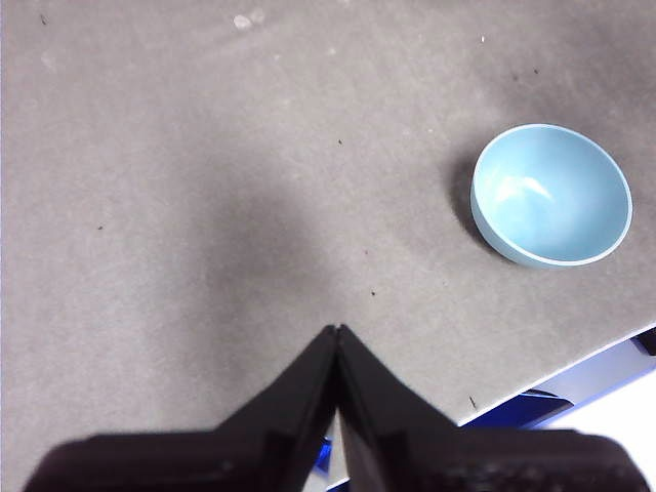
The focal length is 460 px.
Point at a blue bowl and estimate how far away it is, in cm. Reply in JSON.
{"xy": [551, 207], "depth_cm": 40.6}
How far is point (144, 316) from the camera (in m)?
0.365
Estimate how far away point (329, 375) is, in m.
0.104
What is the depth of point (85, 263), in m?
0.378
